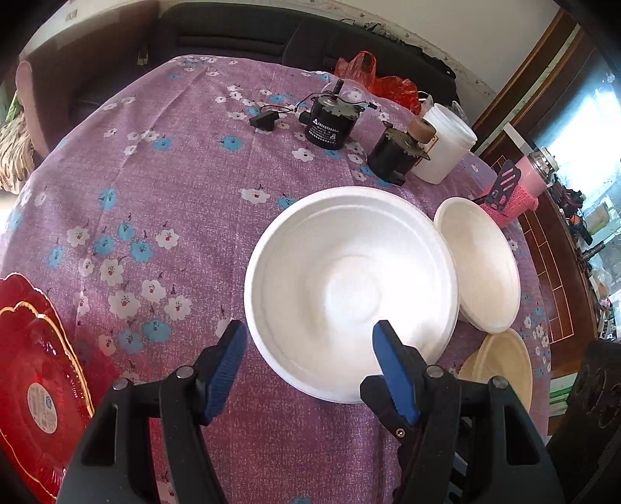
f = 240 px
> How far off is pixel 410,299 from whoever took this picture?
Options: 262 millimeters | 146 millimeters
146 millimeters
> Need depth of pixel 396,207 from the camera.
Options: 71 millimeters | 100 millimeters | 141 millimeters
141 millimeters
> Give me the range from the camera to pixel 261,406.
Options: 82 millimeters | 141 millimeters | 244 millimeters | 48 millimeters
141 millimeters
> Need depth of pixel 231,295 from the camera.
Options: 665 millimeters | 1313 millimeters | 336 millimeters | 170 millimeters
170 millimeters
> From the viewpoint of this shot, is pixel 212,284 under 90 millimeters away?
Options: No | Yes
No
